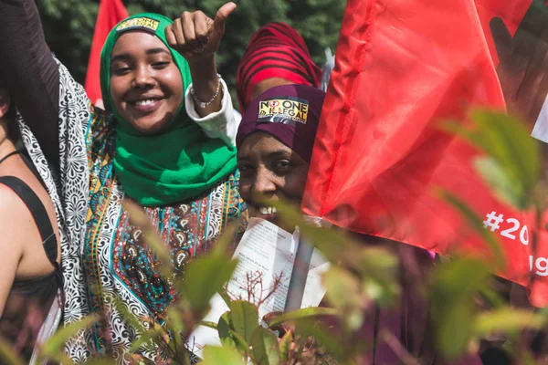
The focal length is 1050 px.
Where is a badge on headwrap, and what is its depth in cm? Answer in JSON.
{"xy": [283, 110], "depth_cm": 184.3}
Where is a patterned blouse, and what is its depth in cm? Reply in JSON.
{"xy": [112, 234], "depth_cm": 210.4}
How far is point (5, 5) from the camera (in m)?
2.07
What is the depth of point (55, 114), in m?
2.19
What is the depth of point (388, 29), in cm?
171.1
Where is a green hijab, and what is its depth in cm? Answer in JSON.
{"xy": [168, 148], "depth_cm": 218.4}
